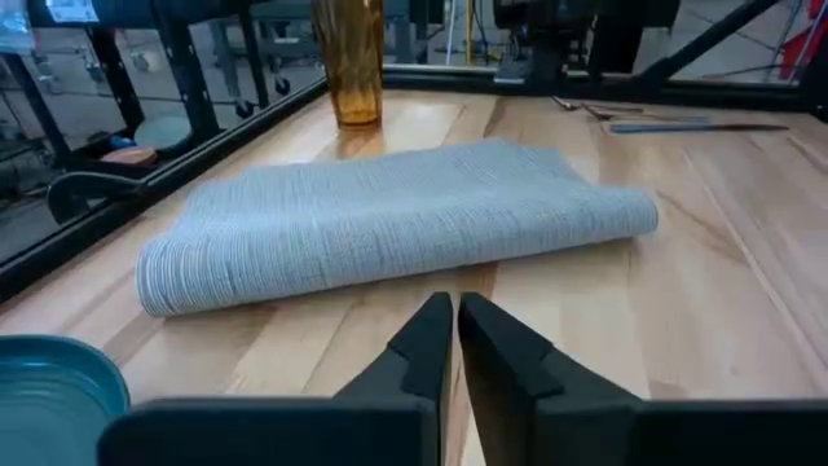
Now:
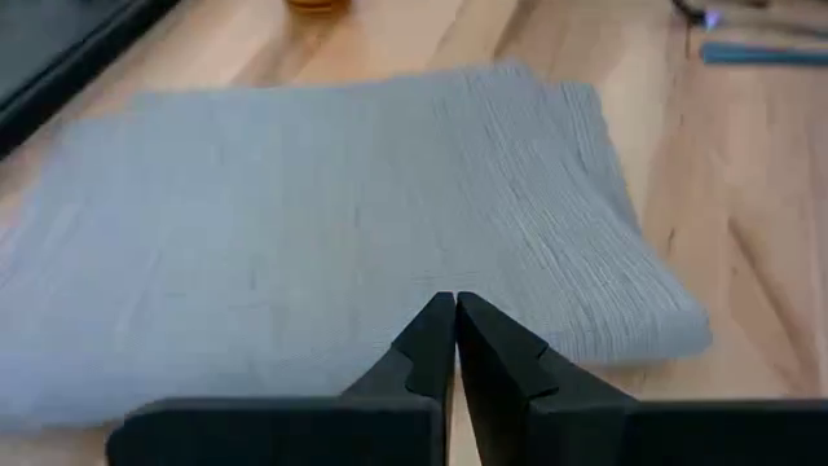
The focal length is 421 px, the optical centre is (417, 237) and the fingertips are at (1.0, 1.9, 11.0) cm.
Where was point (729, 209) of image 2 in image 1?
[653, 187]
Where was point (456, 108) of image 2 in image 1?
[465, 157]
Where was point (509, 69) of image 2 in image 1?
[493, 141]
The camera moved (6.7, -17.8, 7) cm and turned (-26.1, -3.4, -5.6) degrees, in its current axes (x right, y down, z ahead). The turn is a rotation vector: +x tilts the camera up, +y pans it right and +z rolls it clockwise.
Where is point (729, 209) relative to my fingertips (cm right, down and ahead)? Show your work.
In image 1: (653, 187)
Lens distortion: small
Corrected for the turn = (653, 187) rotated by (26.1, 3.4, 5.6) degrees = (747, -9)
Shift in y = -9 − 209 = -218 px
Pixels from centre = -9 − 237 = -246 px
Depth = (focal length × move down − pixels from centre × move ahead) / shift = (421 × (-17.8) − (-246) × 7) / (-218) = (-7493.8 − (-1722)) / (-218) = -5771.8 / (-218) = 26.5 cm
Right of the camera ≈ 19.9 cm
Down from the camera ≈ -1.8 cm
From the fingertips = (right, down, depth) − fingertips = (19.9, -1.8, 26.5) − (1.0, 1.9, 11.0) = (18.9, -3.7, 15.5) cm
Between the fingers? no
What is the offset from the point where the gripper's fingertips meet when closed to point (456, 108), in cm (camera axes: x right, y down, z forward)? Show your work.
In image 1: (465, 157)
Lens distortion: small
Corrected for the turn = (465, 157) rotated by (26.1, 3.4, 5.6) degrees = (525, -72)
Shift in y = -72 − 108 = -180 px
Pixels from centre = -72 − 237 = -309 px
Depth = (focal length × move down − pixels from centre × move ahead) / shift = (421 × (-17.8) − (-309) × 7) / (-180) = (-7493.8 − (-2163)) / (-180) = -5330.8 / (-180) = 29.6 cm
Right of the camera = (x − centre x) × depth / focal length = (456 − 417) × 29.6 / 421 = 2.7 cm
Down from the camera = (y − centre y) × depth / focal length = (108 − 237) × 29.6 / 421 = -9.1 cm
From the fingertips = (right, down, depth) − fingertips = (2.7, -9.1, 29.6) − (1.0, 1.9, 11.0) = (1.7, -11.0, 18.6) cm
Between the fingers? no
